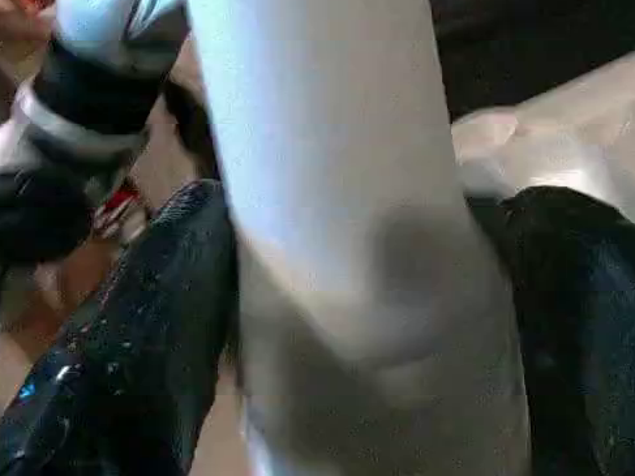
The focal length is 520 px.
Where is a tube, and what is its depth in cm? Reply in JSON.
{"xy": [324, 114], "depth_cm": 7.6}
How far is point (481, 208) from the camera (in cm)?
8.7
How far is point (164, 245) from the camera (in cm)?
7.4
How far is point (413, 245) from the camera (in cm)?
7.9
